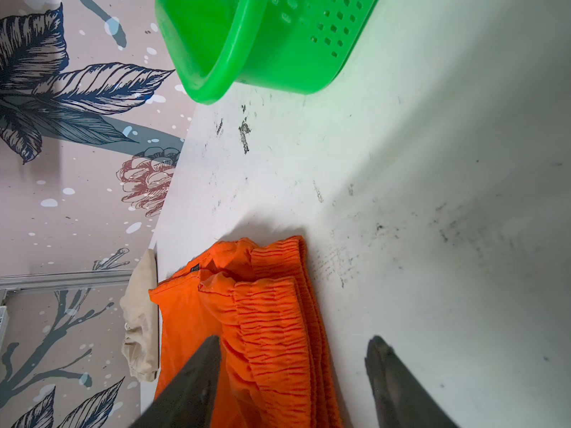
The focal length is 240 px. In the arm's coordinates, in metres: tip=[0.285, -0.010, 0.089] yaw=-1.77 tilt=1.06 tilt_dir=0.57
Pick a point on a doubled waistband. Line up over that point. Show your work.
Doubled waistband: pixel (271, 318)
Going straight down, the gripper lands at: (393, 318)
Error right in the image ≈ -0.071 m
Error up in the image ≈ -0.006 m
Image right, in the arm's axes = (cos(yaw), sin(yaw)) = (cos(-1.77), sin(-1.77)) = (-0.198, -0.980)
Image up, in the arm's axes = (-sin(yaw), cos(yaw)) = (0.980, -0.198)
Move = error right · image right + error up · image up = -0.071 · (-0.198, -0.980) + (-0.006) · (0.980, -0.198) = (0.008, 0.071) m
Goal = tip + move = (0.285, -0.010) + (0.008, 0.071) = (0.293, 0.061) m
Length of the move = √(0.008² + 0.071²) = 0.071 m
Already lined up (within 0.02 m)? 0.071 ≥ 0.02, so no
